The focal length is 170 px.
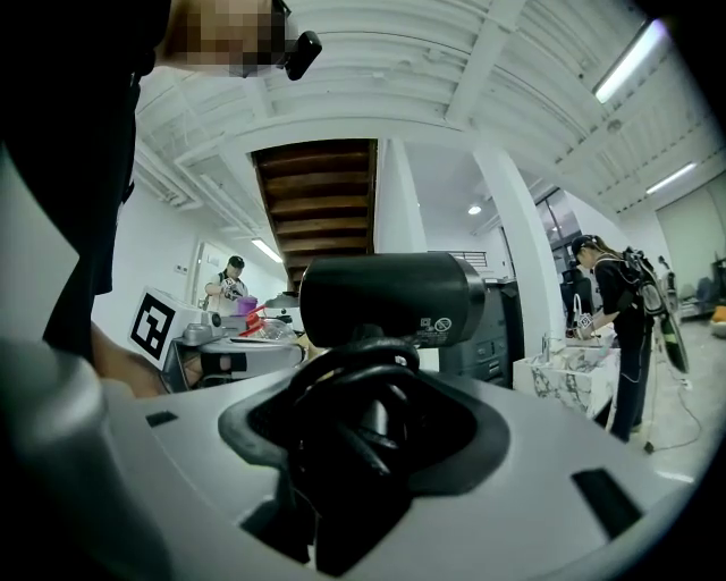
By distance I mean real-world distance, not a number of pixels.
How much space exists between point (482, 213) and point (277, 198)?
7520 millimetres

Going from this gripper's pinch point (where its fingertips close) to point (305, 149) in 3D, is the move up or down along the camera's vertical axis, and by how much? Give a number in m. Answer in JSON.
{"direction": "up", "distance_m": 1.470}

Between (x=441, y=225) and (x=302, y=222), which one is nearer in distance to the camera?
(x=302, y=222)

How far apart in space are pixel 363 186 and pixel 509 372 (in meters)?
2.215

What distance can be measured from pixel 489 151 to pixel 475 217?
6.538 m

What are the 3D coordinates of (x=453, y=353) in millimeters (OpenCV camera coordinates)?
(601, 451, 1033)

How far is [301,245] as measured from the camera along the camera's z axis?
86.80 inches

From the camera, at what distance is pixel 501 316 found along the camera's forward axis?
1058 mm

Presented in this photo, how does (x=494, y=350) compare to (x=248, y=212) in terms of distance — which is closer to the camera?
(x=494, y=350)

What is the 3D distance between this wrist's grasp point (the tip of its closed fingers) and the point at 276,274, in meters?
4.761

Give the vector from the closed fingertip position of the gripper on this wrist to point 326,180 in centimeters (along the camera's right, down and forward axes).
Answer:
(-39.6, -118.0, 152.5)

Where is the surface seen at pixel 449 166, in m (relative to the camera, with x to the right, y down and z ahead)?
(2.356, -3.309, 3.834)

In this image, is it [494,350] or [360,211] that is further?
[360,211]

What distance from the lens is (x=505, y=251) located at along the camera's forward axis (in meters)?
5.658

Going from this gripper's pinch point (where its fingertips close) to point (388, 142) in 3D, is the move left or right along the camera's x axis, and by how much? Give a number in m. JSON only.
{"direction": "right", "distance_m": 0.245}

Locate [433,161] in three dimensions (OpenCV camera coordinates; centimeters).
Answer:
(184.5, -330.1, 373.9)

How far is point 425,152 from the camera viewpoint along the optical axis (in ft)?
11.437

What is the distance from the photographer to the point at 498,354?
96.5cm

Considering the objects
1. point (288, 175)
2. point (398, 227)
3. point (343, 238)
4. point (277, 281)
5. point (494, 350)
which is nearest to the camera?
point (494, 350)

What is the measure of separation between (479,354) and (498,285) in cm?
52.6

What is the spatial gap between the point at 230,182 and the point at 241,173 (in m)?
0.333

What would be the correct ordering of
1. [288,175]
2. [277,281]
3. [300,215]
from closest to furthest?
1. [288,175]
2. [300,215]
3. [277,281]

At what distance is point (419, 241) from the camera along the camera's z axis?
1.047 metres

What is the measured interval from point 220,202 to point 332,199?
4.904 ft

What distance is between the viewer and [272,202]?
5.902 feet

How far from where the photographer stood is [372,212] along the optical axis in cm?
194.9

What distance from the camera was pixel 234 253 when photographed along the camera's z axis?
2.752m
